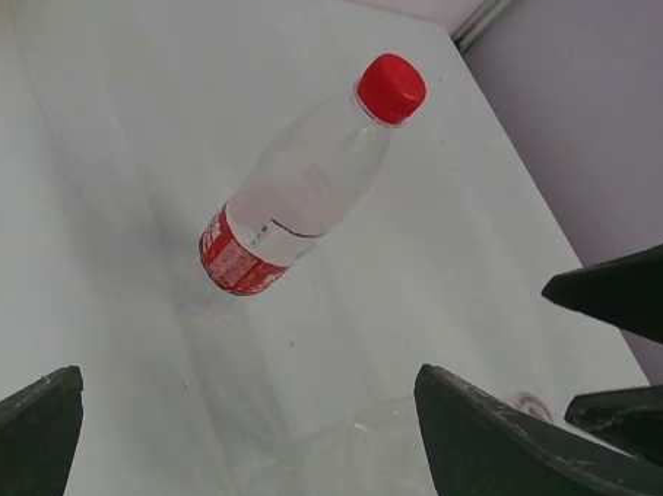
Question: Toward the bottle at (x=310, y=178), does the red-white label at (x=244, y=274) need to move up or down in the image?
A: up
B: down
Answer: A

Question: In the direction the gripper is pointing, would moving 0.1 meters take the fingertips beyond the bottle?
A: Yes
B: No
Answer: B

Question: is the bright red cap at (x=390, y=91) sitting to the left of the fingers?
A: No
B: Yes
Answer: A

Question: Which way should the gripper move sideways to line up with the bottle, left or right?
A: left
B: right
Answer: B

